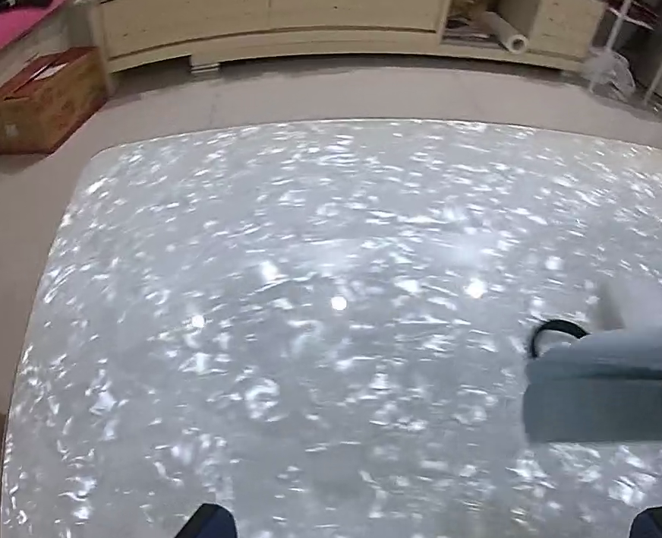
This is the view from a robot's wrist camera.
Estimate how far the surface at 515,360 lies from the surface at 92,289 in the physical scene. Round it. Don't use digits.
eleven inches
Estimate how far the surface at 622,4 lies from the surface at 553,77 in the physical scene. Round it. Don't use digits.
seventeen inches
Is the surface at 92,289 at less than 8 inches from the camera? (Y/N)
N
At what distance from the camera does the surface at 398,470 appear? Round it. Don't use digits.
nine inches
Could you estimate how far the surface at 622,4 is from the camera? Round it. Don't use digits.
forty-nine inches
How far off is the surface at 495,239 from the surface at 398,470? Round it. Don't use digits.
seven inches
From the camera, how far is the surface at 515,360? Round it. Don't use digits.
ten inches
